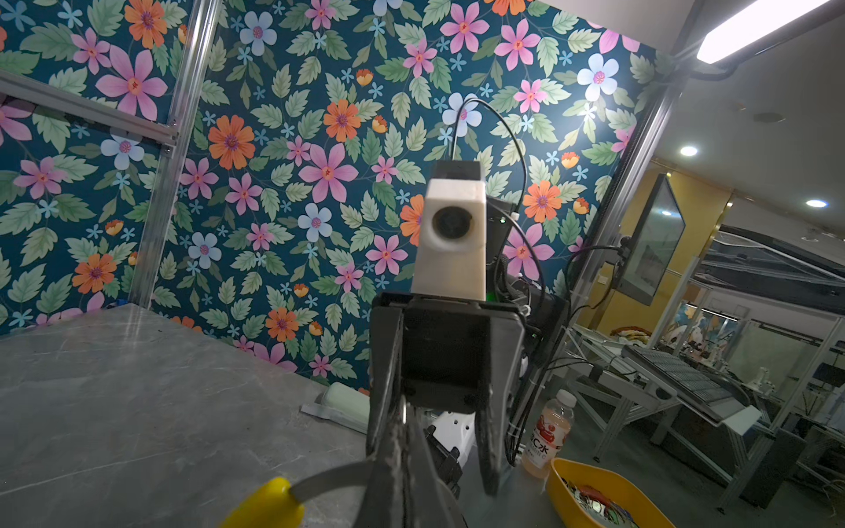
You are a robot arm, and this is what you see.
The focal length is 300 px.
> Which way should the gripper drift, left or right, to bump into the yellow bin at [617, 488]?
Right
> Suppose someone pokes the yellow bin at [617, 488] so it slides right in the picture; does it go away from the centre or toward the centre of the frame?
Away from the centre
